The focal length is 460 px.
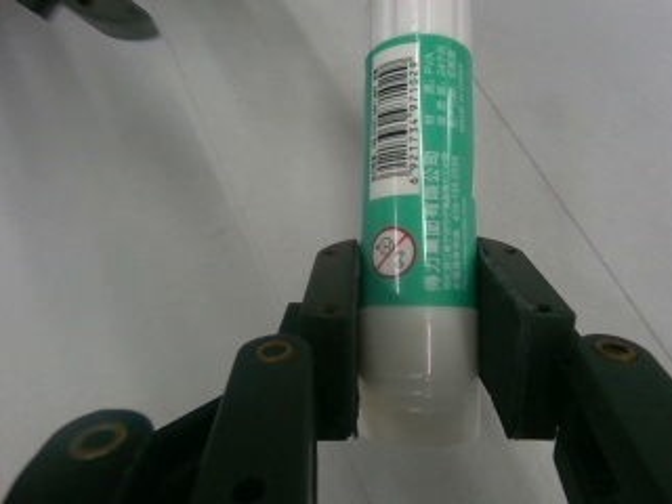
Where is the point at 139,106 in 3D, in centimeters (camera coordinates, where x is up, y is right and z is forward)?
(5.6, -7.5, 18.2)

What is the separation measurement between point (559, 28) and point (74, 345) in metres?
0.20

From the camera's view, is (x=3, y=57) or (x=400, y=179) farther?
(x=3, y=57)

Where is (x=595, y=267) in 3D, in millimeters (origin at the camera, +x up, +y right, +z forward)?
(-5, 76, 127)

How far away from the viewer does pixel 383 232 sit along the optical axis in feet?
0.25

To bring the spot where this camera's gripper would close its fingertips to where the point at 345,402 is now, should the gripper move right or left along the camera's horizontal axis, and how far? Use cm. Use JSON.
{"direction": "left", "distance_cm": 1.7}

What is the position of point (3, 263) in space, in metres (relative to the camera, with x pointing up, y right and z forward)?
(-0.004, -0.122, 0.178)

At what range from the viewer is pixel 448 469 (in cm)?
12.4

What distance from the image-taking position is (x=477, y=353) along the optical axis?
0.262 ft

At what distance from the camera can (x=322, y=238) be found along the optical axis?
0.492ft

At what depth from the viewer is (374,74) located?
83mm

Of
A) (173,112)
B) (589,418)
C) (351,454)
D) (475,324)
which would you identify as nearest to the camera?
(589,418)

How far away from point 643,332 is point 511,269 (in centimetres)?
7.2

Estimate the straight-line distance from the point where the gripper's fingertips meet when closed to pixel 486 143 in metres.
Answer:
0.06

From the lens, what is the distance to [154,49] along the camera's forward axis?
7.36 inches

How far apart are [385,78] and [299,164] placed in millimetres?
81

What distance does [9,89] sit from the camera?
0.656 ft

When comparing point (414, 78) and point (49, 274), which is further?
point (49, 274)

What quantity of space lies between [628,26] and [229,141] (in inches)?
5.58

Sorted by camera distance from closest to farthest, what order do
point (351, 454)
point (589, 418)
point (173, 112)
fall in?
point (589, 418) → point (351, 454) → point (173, 112)

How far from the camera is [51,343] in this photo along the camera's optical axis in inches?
6.49

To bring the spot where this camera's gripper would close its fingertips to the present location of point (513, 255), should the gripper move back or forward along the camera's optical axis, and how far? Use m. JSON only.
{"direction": "back", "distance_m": 0.028}

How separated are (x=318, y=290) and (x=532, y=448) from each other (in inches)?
3.33

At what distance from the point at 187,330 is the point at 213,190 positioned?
0.05 meters

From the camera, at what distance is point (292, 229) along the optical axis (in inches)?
6.04

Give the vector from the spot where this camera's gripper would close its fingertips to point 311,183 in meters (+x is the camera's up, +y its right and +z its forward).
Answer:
(0.029, -0.026, 0.045)
